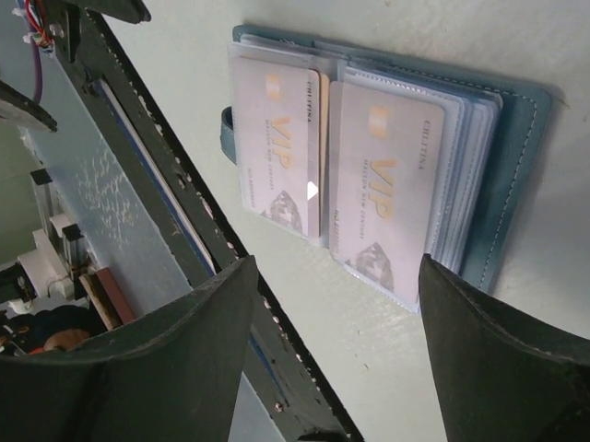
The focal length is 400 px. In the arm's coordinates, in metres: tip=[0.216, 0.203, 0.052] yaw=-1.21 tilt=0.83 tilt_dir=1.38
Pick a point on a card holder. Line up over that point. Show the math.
Card holder: pixel (525, 110)
Going straight down, the gripper lands at: (385, 236)
Gap right in the picture ≈ 0.043 m
Gap up in the picture ≈ 0.058 m
Picture right, in the arm's axes = (cos(yaw), sin(yaw)) = (cos(-1.21), sin(-1.21)) = (0.353, -0.936)
Picture up, in the arm's axes = (-sin(yaw), cos(yaw)) = (0.936, 0.353)
Move = gap right × picture right + gap up × picture up = 0.043 × (0.353, -0.936) + 0.058 × (0.936, 0.353) = (0.069, -0.020) m
Goal = tip + move = (0.216, 0.203) + (0.069, -0.020) = (0.285, 0.183) m
Length of the move = √(0.069² + (-0.020)²) = 0.072 m
Lined up before moving (within 0.02 m)? 0.072 ≥ 0.02, so no
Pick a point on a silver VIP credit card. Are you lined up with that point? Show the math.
Silver VIP credit card: pixel (384, 143)
Going straight down, the gripper lands at: (385, 236)
Gap right in the picture ≈ -0.002 m
Gap up in the picture ≈ 0.040 m
Picture right, in the arm's axes = (cos(yaw), sin(yaw)) = (cos(-1.21), sin(-1.21)) = (0.353, -0.936)
Picture up, in the arm's axes = (-sin(yaw), cos(yaw)) = (0.936, 0.353)
Move = gap right × picture right + gap up × picture up = -0.002 × (0.353, -0.936) + 0.040 × (0.936, 0.353) = (0.037, 0.016) m
Goal = tip + move = (0.216, 0.203) + (0.037, 0.016) = (0.253, 0.219) m
Length of the move = √(0.037² + 0.016²) = 0.040 m
Lined up (within 0.02 m)? 0.040 ≥ 0.02, so no
